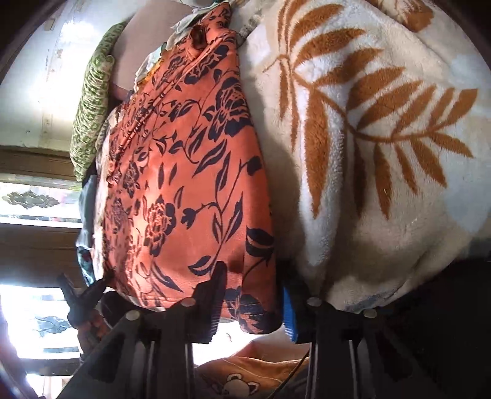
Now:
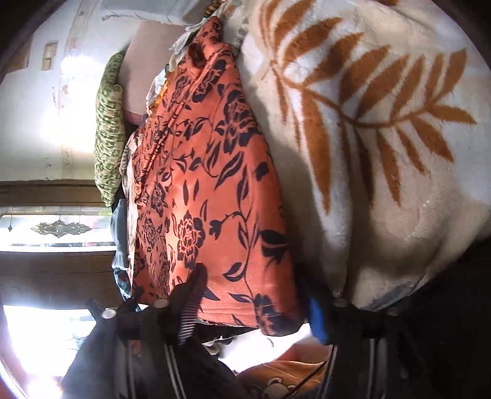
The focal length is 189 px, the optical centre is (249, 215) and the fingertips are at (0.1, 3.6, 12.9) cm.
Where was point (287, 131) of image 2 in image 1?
[283, 127]
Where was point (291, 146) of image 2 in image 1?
[284, 143]
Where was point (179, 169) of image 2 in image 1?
[158, 150]
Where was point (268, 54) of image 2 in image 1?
[280, 48]
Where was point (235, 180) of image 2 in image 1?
[215, 169]
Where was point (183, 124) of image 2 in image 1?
[169, 104]
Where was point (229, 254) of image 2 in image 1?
[199, 246]
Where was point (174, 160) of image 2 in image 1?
[154, 140]
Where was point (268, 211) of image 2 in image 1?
[259, 209]
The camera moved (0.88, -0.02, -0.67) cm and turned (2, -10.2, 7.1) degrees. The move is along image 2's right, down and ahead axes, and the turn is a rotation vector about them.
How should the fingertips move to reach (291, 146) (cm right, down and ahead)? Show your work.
Same point in image 1: (284, 143)
Lens distortion: small
With the camera's turn undone = (284, 143) rotated by (-2, 10.2, -7.1) degrees = (310, 141)
Disparity in x = 310 - 291 = 19 px
Pixels from centre = 310 - 249 = 61 px
Depth = (focal length · move right - pixels from centre · move ahead) / disparity = (189 · 0.88 - 61 · (-0.67)) / 19 = (166.32 - (-40.87)) / 19 = 207.19 / 19 = 10.9 cm
Right of the camera ≈ 2.6 cm
Down from the camera ≈ -4.3 cm
Offset = (right, down, depth) - fingertips = (2.6, -4.3, 10.9) - (0.1, 3.6, 12.9) = (2.5, -7.9, -2.0) cm
Is that point where the fingertips would close? no
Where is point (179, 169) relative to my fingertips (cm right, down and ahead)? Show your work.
Same point in image 1: (158, 150)
Lens distortion: too large to triangulate
Depth by eye ≈ 24.5 cm
Right of the camera ≈ -9.6 cm
Down from the camera ≈ -6.5 cm
Offset = (right, down, depth) - fingertips = (-9.6, -6.5, 24.5) - (0.1, 3.6, 12.9) = (-9.7, -10.1, 11.6) cm
Is that point where the fingertips would close? no
